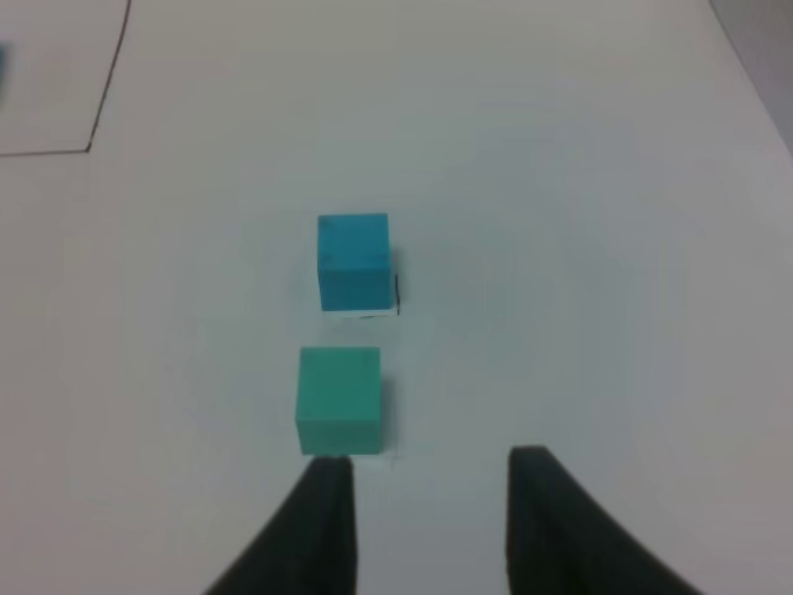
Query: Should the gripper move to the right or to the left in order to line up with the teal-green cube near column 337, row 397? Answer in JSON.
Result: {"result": "left"}
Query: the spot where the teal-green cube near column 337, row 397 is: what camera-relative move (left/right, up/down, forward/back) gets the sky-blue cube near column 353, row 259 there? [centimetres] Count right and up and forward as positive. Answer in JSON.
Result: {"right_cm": -0.5, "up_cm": -6.9, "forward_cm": -4.9}
